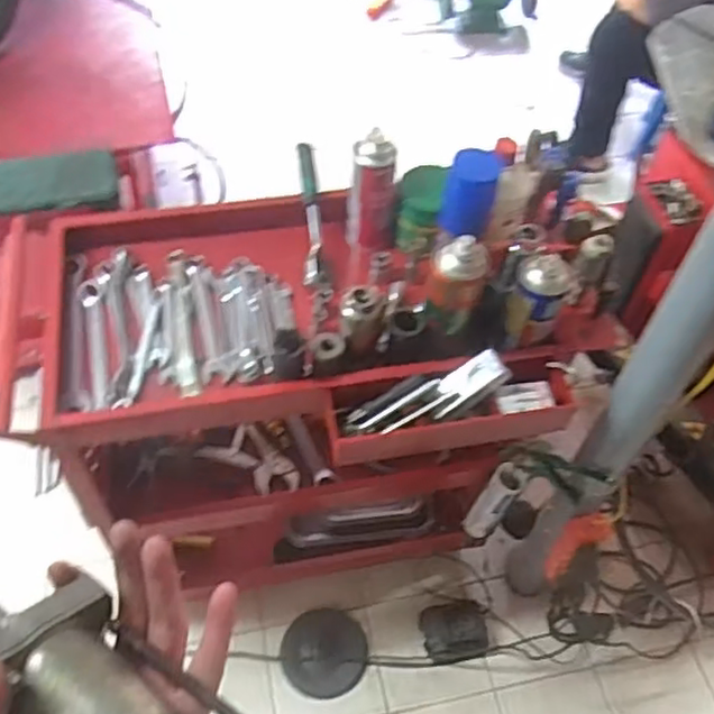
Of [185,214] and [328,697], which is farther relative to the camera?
[328,697]

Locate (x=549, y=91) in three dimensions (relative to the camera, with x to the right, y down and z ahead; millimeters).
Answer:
(574, -792, 2204)

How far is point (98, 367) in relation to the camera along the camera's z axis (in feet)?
3.094

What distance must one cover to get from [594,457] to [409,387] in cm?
33.6

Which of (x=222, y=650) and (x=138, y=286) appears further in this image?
(x=138, y=286)

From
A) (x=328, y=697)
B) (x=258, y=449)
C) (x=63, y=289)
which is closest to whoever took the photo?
(x=63, y=289)

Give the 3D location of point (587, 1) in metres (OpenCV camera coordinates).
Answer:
(0.700, -1.079, 2.244)

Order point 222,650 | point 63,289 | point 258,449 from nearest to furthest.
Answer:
point 222,650
point 63,289
point 258,449

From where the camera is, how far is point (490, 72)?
7.498ft

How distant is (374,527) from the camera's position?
1.428 metres

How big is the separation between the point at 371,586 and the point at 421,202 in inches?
30.74

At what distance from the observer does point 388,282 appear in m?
1.040

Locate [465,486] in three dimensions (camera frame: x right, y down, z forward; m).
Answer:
(0.206, 0.247, 1.406)

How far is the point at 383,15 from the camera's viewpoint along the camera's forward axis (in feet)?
7.792

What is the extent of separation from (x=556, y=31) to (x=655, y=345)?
5.856ft

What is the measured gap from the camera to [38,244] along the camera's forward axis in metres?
1.011

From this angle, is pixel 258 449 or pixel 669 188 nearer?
pixel 258 449

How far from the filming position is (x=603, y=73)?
191.9 cm

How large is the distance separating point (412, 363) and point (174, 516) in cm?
55.6

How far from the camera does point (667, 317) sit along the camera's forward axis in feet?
2.722

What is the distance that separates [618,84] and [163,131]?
1260 mm

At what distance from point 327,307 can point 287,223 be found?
149 millimetres

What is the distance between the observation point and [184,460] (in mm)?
1169
